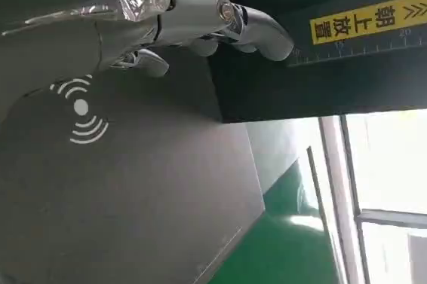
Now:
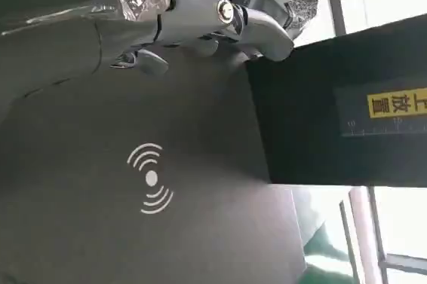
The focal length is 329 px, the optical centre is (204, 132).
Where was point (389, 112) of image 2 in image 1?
[331, 36]
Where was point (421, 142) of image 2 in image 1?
[361, 66]
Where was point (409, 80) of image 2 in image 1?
[349, 0]
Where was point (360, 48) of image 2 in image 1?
out of view
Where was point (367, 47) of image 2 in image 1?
out of view
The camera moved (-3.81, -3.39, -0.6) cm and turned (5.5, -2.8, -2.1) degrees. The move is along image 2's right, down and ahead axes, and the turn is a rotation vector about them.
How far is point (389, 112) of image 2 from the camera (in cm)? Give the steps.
In image 1: (331, 36)
Lens distortion: small
Corrected for the turn = (331, 36) rotated by (-5.5, 2.8, 2.1) degrees = (350, 73)
Disparity in x = 350 - 389 = -39 px
Pixels from centre = 350 - 204 = 146 px
Depth = (focal length * move right - pixels from centre * move ahead) / disparity = (329 * (-3.81) - 146 * (-0.6)) / (-39) = (-1253.49 - (-87.6)) / (-39) = -1165.89 / (-39) = 29.9 cm
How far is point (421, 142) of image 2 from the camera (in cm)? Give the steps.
In image 1: (361, 66)
Lens distortion: small
Corrected for the turn = (361, 66) rotated by (-5.5, 2.8, 2.1) degrees = (381, 103)
Disparity in x = 381 - 421 = -40 px
Pixels from centre = 381 - 204 = 177 px
Depth = (focal length * move right - pixels from centre * move ahead) / disparity = (329 * (-3.81) - 177 * (-0.6)) / (-40) = (-1253.49 - (-106.2)) / (-40) = -1147.29 / (-40) = 28.7 cm
